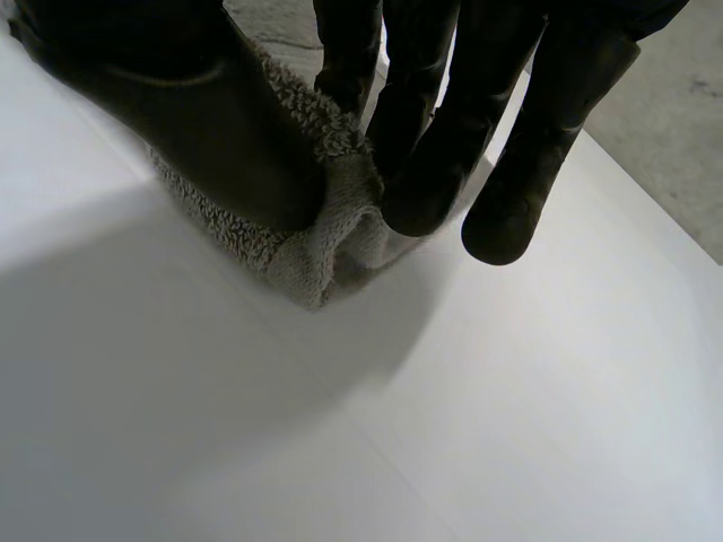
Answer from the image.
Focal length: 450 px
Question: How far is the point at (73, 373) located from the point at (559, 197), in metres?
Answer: 0.363 m or so.

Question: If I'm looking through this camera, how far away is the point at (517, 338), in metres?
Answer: Depth: 0.248 m.

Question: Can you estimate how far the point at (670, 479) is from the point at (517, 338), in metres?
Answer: My estimate is 0.123 m.

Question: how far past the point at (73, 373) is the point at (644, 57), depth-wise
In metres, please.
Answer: Roughly 0.349 m.

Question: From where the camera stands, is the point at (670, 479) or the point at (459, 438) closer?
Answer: The point at (459, 438) is nearer the lens.

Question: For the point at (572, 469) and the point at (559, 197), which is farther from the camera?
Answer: The farther one is the point at (559, 197).

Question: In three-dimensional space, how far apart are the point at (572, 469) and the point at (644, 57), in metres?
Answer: Best guess: 0.477 m.

